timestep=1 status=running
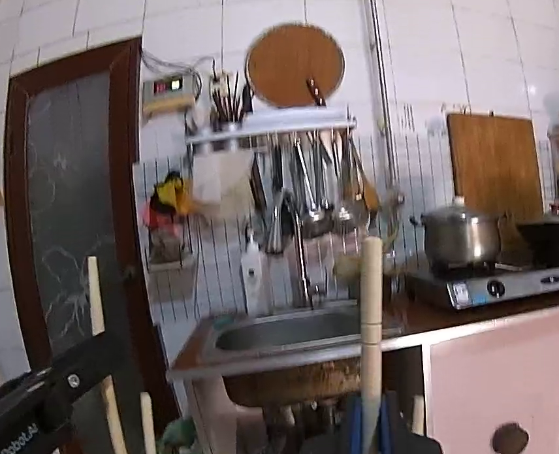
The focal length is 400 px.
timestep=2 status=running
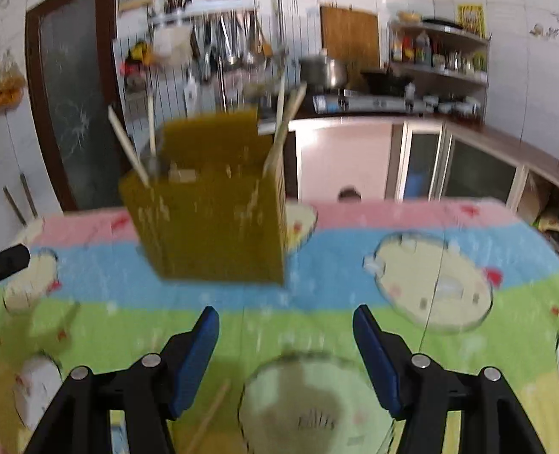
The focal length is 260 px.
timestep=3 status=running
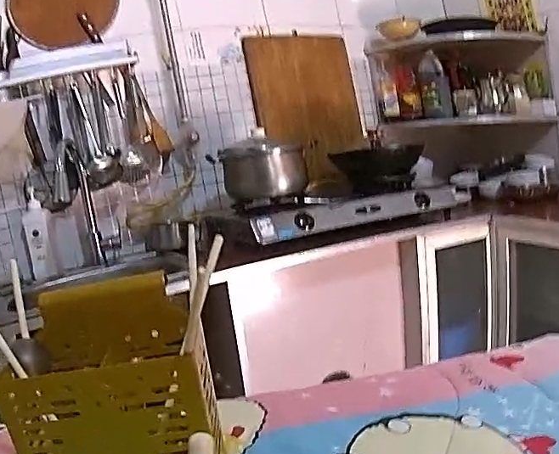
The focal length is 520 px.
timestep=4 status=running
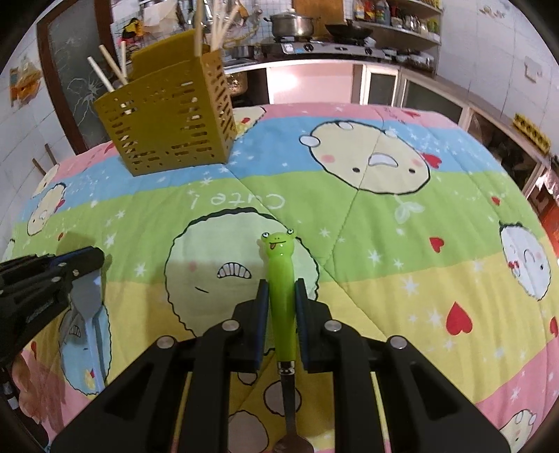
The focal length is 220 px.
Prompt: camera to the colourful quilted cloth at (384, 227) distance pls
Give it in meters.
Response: 0.16 m

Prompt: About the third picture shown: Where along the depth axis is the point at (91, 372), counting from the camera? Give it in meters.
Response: 0.32 m

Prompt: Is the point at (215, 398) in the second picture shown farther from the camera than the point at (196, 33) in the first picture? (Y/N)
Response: N

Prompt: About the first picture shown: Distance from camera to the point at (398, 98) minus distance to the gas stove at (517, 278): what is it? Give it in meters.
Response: 0.51 m

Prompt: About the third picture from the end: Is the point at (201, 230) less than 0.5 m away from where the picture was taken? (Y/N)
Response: Y

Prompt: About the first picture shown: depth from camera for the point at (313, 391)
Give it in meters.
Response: 0.95 m

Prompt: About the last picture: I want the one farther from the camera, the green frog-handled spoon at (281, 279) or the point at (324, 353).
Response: The green frog-handled spoon at (281, 279)

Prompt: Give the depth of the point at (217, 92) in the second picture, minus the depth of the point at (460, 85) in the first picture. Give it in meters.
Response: -0.22 m

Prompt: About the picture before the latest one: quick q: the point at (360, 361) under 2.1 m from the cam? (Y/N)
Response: Y

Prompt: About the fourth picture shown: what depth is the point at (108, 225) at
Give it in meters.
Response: 0.19 m

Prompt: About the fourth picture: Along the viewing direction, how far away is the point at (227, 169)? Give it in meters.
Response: 0.23 m

